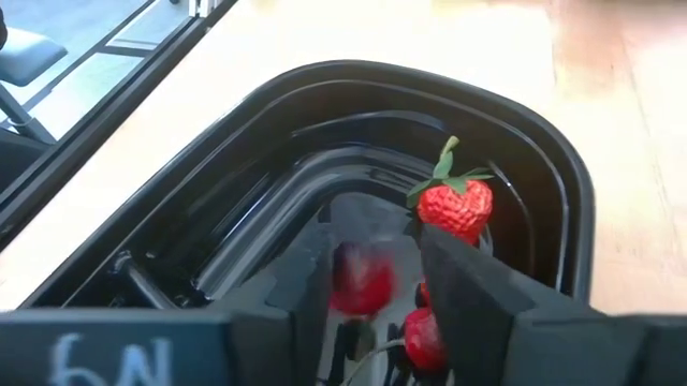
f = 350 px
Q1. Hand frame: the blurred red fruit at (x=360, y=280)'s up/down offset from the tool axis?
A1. down: 37 mm

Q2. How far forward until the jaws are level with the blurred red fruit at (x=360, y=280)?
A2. 39 mm

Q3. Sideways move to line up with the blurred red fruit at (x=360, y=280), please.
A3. left: 3 mm

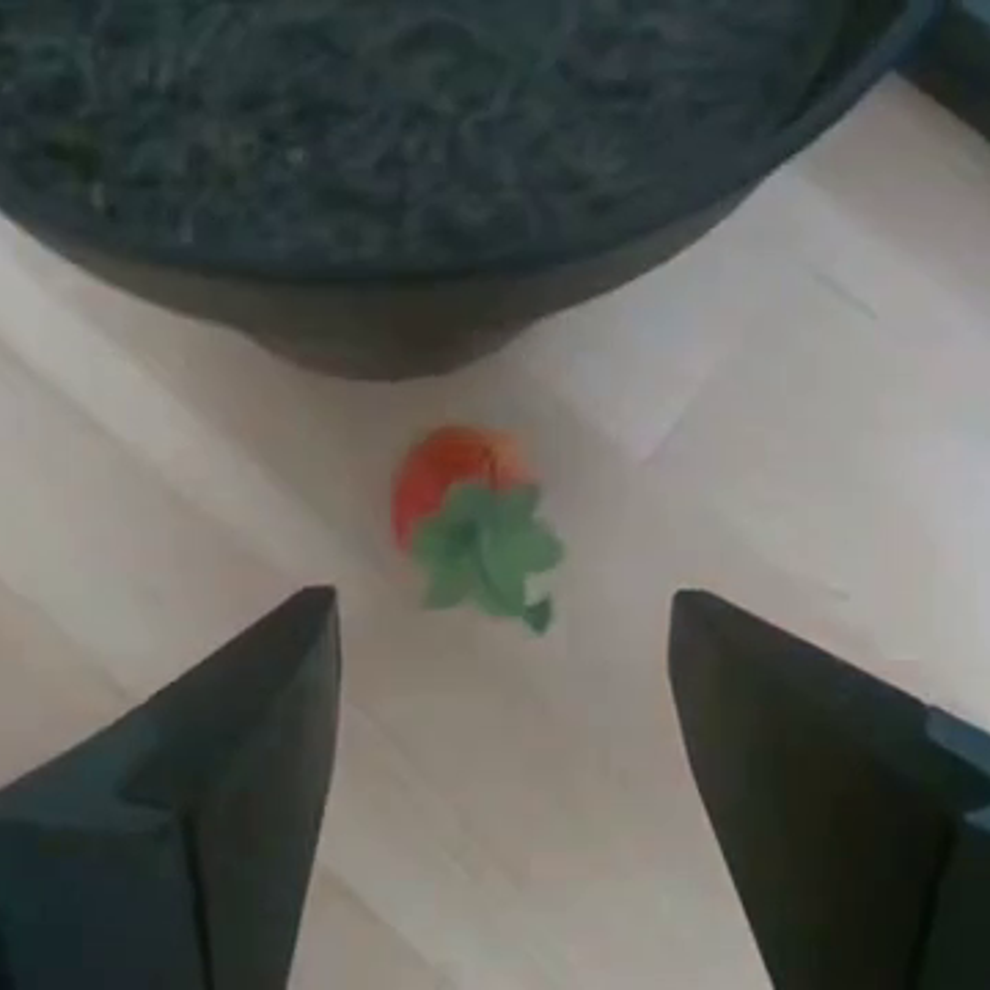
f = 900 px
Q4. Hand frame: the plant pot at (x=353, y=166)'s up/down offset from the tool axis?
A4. up: 55 mm

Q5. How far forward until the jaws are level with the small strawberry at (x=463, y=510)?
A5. 44 mm

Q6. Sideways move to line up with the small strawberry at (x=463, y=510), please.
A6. left: 6 mm

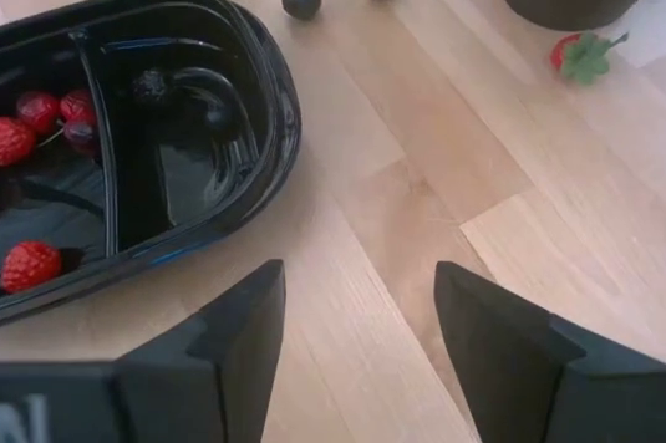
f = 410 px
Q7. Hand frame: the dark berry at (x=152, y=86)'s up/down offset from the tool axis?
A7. up: 46 mm

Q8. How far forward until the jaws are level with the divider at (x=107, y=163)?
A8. 94 mm

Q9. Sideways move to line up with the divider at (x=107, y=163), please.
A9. left: 116 mm

